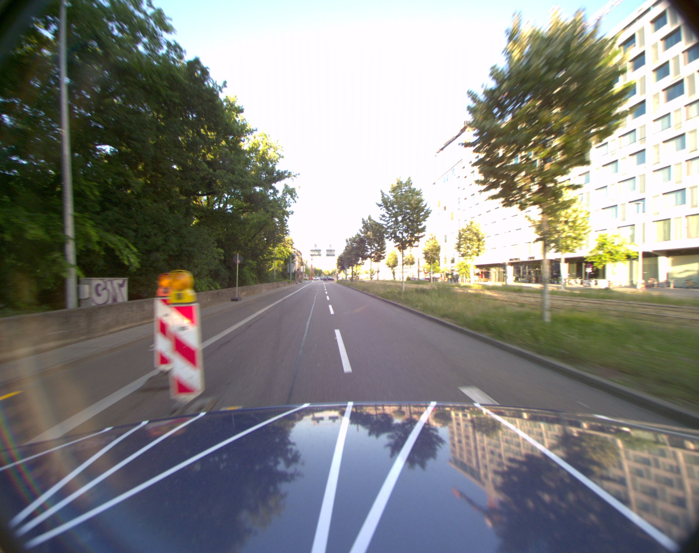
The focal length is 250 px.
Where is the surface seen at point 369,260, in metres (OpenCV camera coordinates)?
(1.97, -1.90, 25.46)

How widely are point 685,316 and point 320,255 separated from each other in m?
45.5

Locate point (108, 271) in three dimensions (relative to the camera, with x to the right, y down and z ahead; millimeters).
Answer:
(-8567, -262, 8663)

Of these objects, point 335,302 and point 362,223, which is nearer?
point 335,302

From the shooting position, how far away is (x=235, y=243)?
772 inches

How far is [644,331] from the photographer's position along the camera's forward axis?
4.98m

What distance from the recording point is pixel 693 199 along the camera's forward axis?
24.4 m

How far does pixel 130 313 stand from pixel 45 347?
2300mm

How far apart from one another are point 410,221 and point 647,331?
35.1 ft

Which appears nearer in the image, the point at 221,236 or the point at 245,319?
the point at 245,319

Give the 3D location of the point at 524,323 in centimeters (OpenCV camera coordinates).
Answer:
(422, 107, 596)

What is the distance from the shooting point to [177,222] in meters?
10.8

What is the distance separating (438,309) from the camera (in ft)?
29.2

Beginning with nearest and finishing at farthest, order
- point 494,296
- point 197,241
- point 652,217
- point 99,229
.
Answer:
point 99,229
point 197,241
point 494,296
point 652,217

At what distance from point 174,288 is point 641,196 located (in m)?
46.1

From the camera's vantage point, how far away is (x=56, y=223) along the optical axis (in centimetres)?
620

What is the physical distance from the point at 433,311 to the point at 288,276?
43106 mm

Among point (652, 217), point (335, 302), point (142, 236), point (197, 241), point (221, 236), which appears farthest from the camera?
point (652, 217)

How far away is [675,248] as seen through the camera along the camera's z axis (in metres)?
25.9

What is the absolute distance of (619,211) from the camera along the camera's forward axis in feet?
100

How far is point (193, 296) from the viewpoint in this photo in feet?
35.6

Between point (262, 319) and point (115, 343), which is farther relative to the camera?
point (262, 319)

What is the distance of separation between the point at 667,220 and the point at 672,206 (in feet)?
4.95
